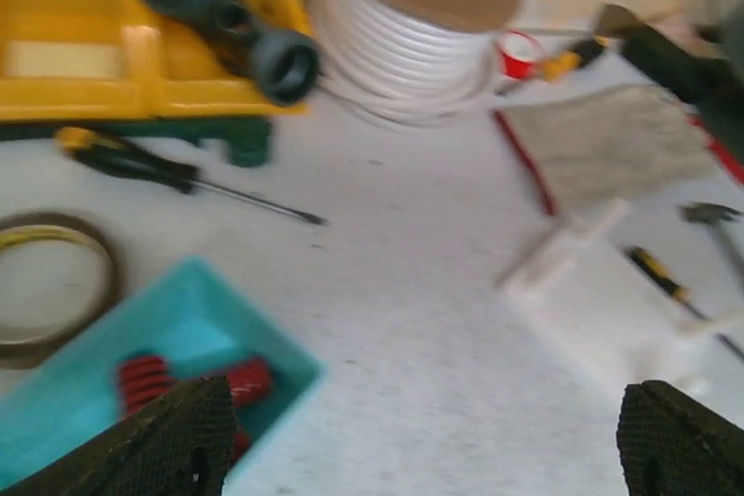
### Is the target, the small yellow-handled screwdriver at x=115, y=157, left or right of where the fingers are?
left

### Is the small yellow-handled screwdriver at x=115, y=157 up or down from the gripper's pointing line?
down

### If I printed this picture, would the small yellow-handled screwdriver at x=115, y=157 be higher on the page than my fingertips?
yes

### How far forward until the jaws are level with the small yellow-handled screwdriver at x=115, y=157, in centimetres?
27.7 cm

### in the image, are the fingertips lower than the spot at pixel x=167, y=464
no

